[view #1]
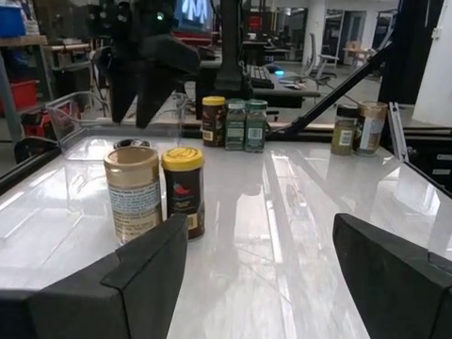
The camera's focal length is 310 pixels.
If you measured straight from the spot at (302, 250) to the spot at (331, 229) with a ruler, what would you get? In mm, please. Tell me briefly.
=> Looks like 69 mm.
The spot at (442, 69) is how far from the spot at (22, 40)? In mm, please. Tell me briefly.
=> They're about 4130 mm apart.
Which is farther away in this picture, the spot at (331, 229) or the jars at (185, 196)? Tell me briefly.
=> The farther one is the spot at (331, 229).
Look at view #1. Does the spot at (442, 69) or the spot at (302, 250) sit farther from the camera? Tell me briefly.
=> The spot at (442, 69) sits farther back.
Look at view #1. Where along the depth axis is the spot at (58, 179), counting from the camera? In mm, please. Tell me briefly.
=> It's about 535 mm away.
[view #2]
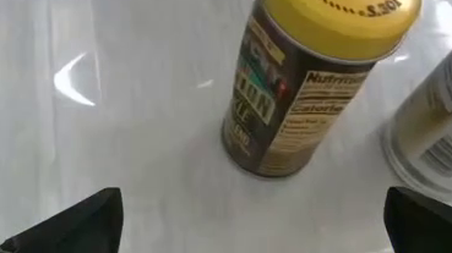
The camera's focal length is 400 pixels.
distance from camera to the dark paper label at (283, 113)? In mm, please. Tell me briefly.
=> I'd say 141 mm.
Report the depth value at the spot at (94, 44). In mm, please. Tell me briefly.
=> Close to 228 mm.
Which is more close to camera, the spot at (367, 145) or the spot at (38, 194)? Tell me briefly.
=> Closer: the spot at (38, 194)
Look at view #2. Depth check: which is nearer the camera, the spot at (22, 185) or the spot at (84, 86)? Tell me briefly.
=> The spot at (22, 185) is closest.
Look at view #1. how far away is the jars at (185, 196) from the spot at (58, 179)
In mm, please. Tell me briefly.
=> My estimate is 303 mm.
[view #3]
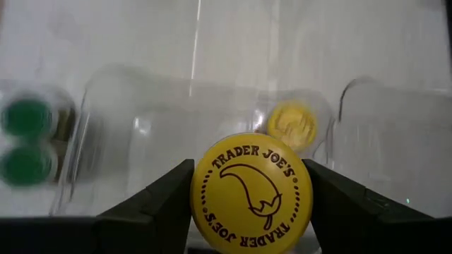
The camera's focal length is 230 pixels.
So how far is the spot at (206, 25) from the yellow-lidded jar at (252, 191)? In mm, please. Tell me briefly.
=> Around 331 mm.
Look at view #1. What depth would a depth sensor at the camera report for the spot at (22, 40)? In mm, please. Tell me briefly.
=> It's 2513 mm away.
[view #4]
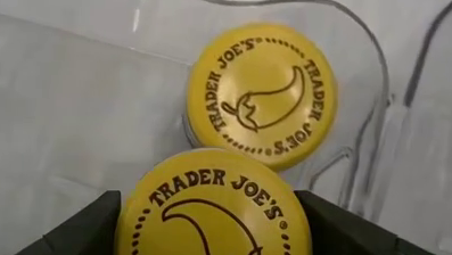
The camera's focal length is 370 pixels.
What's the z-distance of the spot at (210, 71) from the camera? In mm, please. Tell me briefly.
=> About 123 mm from the camera.
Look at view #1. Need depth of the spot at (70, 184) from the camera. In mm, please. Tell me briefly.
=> It's 518 mm away.
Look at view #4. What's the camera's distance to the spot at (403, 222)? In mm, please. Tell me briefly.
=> Close to 246 mm.
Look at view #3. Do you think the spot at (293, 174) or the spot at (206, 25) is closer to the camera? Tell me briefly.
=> The spot at (293, 174) is in front.
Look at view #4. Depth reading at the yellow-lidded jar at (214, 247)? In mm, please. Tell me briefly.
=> Depth: 85 mm.
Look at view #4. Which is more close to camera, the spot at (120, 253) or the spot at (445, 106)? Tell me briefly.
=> Should be the spot at (120, 253).
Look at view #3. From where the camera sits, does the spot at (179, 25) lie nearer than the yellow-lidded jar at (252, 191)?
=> Nope.
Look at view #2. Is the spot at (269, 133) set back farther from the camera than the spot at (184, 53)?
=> Nope.
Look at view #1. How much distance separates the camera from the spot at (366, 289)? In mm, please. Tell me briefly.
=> The depth is 83 mm.
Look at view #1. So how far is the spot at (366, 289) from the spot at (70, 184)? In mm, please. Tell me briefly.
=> approx 528 mm
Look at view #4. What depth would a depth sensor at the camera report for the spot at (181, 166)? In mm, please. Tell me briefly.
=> 90 mm or so.
